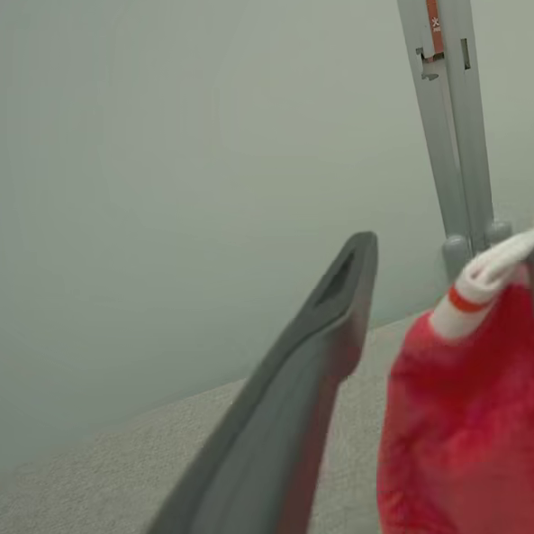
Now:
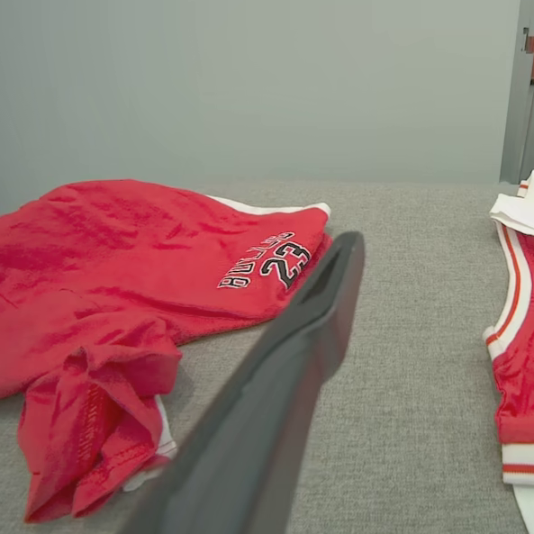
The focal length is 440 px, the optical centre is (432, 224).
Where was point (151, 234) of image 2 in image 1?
out of view
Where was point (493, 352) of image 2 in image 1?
out of view
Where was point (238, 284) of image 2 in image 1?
out of view
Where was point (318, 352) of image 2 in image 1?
on the gripper
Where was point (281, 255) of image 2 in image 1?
out of view
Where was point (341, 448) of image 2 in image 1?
out of view
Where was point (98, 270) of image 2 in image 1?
out of view
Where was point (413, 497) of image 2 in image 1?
out of view
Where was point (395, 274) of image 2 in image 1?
out of view
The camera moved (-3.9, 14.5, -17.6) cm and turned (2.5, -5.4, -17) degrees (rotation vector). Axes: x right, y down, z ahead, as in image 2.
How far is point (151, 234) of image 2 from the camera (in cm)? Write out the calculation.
Same point in image 1: out of view, so can't triangulate
Depth by eye ≈ 33.9 cm
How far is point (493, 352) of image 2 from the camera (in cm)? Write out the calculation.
Same point in image 1: out of view, so can't triangulate
Depth by eye ≈ 23.2 cm
